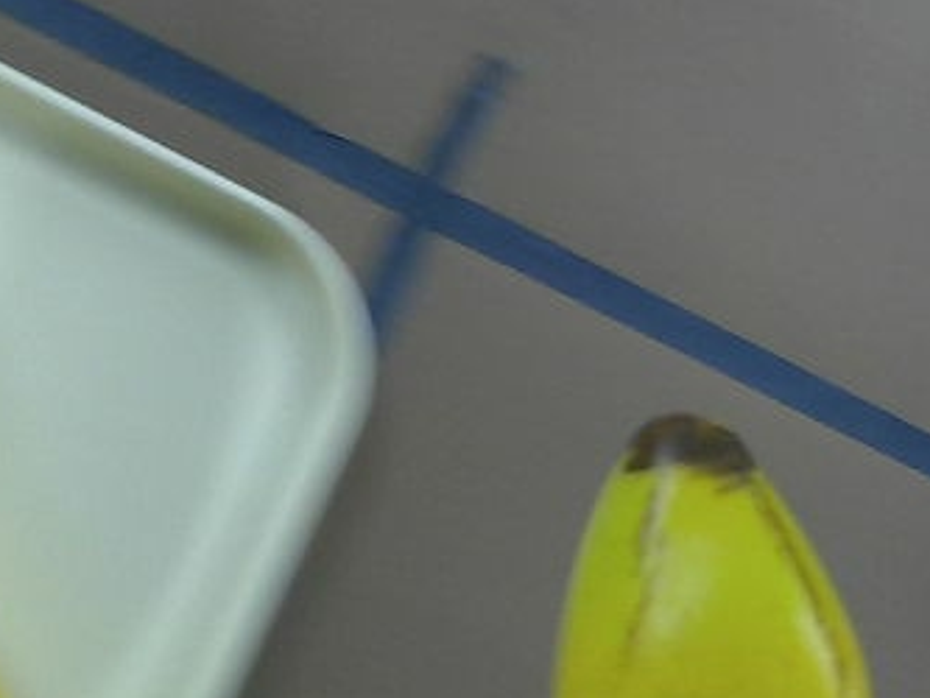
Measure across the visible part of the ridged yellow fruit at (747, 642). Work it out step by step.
Physical size ≈ 3.2 cm
Endpoints: (559, 642), (855, 642)
Size in pixels = 855 − 559 = 296 px
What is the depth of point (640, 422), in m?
0.29
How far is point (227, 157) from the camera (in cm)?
27.1
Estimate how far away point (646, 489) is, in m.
0.14
